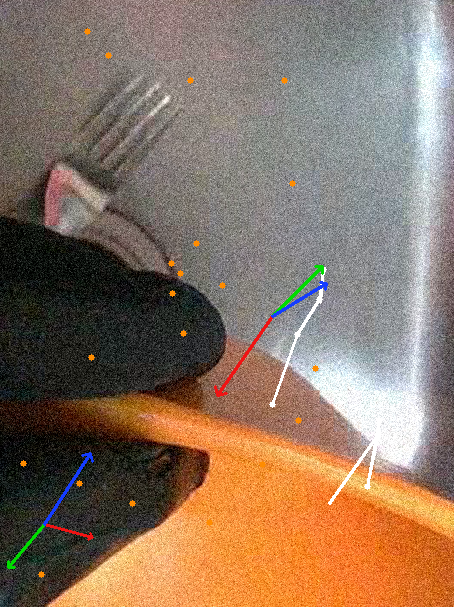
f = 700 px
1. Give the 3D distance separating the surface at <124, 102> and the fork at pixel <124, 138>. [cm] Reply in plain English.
1.1 cm
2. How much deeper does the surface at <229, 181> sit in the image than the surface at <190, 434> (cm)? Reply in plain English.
About 18.5 cm further away.
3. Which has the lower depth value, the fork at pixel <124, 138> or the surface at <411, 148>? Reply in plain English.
Looks like the fork at pixel <124, 138>.
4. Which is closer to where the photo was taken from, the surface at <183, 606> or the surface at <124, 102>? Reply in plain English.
The surface at <183, 606> is closest.
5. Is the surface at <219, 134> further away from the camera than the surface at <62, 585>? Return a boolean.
True
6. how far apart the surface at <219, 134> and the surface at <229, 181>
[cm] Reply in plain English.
The distance is about 1.8 cm.
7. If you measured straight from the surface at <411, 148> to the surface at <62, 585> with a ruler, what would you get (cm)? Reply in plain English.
About 26.4 cm apart.
